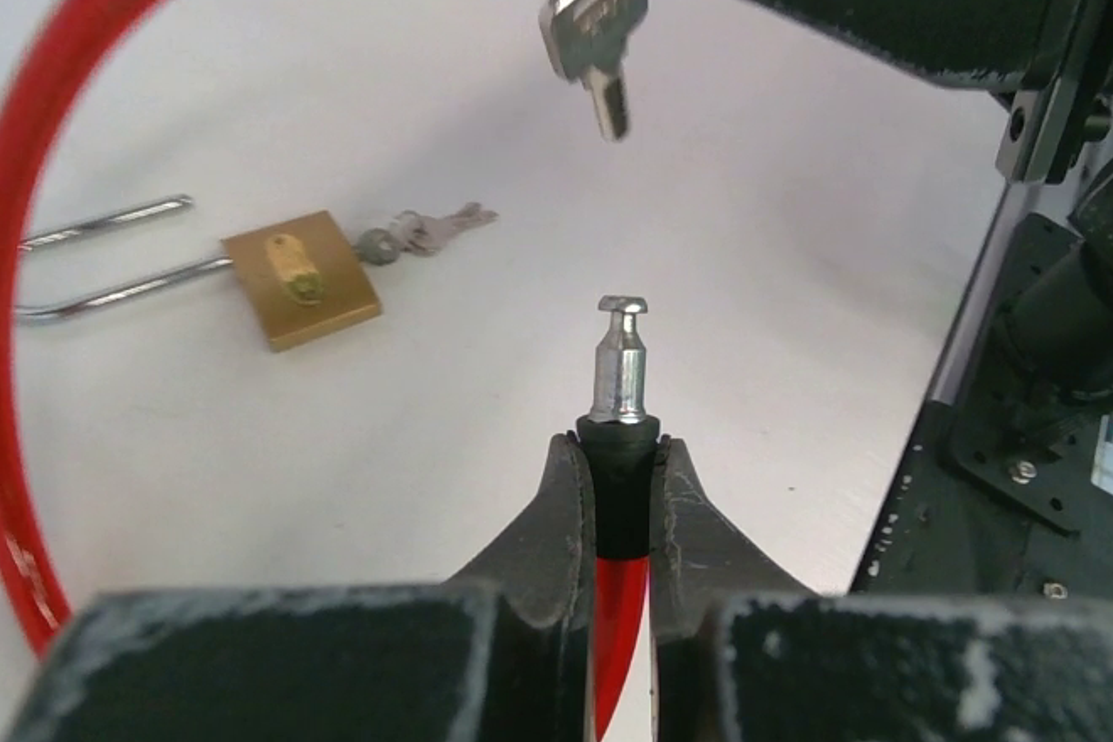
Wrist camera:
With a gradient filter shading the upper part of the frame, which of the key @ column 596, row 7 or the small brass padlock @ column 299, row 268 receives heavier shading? the key
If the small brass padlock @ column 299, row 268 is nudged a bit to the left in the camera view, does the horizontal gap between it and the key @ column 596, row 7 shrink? no
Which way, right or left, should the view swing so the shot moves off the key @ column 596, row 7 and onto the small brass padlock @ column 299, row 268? left
